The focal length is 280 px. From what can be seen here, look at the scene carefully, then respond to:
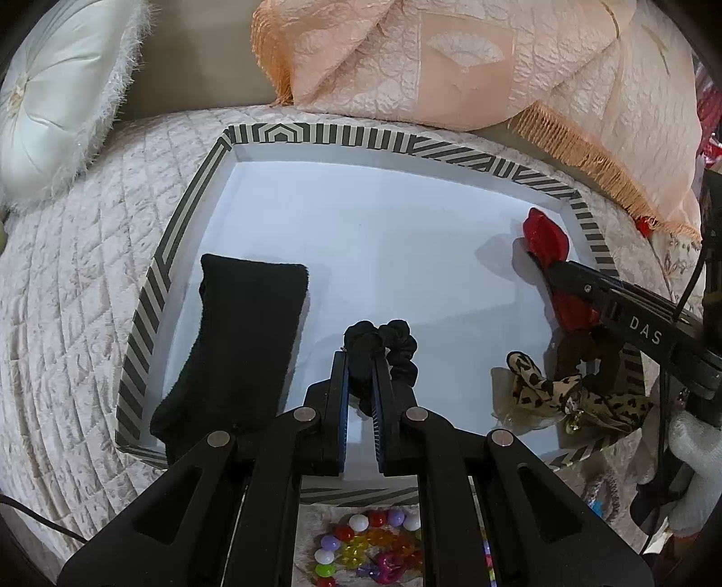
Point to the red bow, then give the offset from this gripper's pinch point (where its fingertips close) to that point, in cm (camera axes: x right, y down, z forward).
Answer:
(546,235), offset (14.1, -8.0, 3.8)

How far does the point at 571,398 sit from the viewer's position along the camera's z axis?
0.096 m

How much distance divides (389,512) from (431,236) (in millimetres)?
170

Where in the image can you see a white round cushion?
[54,100]

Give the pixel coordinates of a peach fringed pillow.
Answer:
(474,63)

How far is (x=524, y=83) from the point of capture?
181 millimetres

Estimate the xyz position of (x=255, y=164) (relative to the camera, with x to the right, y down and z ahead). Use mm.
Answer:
(-83, -106, 197)

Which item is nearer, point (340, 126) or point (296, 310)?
point (296, 310)

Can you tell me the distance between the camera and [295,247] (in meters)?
0.167

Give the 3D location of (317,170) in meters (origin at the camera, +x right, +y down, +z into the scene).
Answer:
(-0.031, -0.097, 0.200)

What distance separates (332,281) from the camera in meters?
0.160

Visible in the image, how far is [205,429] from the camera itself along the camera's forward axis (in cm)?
8.2

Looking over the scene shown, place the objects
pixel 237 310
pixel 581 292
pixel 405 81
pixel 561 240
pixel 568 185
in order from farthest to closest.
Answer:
pixel 405 81
pixel 568 185
pixel 561 240
pixel 581 292
pixel 237 310

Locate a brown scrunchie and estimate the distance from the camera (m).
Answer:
(582, 357), 0.135 m

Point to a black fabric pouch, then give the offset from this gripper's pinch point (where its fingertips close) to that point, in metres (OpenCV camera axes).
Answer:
(244, 325), offset (-0.047, -0.022, -0.021)

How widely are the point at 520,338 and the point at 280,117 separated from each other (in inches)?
11.86

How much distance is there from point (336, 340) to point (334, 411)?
6.5 cm

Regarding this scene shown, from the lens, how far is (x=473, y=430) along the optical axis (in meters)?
0.131

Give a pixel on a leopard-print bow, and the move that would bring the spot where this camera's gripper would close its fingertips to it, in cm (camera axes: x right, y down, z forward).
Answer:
(551, 393), offset (9.4, 1.2, -2.6)

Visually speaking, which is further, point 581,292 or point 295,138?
point 295,138

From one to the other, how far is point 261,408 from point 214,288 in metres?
0.056

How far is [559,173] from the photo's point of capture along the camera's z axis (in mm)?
275

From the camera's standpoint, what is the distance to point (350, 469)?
0.119m
